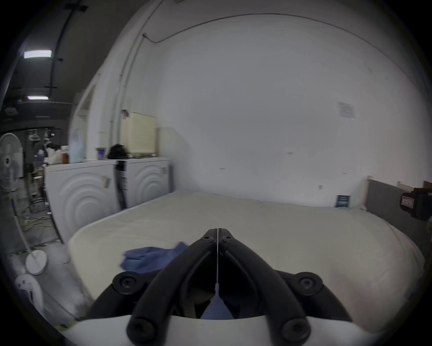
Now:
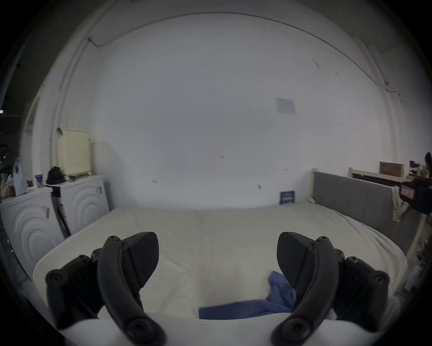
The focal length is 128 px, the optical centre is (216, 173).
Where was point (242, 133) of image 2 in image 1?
[309, 133]
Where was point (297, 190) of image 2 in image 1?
[353, 195]
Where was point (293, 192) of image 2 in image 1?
[348, 197]
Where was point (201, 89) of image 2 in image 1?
[272, 87]
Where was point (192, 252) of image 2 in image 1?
[264, 234]
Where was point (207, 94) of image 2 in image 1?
[277, 92]
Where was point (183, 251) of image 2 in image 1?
[255, 233]
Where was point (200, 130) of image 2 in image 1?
[271, 125]
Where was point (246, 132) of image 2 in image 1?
[313, 132]
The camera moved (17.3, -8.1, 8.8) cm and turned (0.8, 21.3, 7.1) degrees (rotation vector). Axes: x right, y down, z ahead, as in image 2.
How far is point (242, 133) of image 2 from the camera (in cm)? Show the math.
Same point in image 1: (309, 133)
Lens distortion: too large to triangulate
Estimated depth ≈ 108.6 cm
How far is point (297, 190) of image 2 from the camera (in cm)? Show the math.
Same point in image 1: (353, 195)
Lens distortion: too large to triangulate
Estimated depth ≈ 114.7 cm
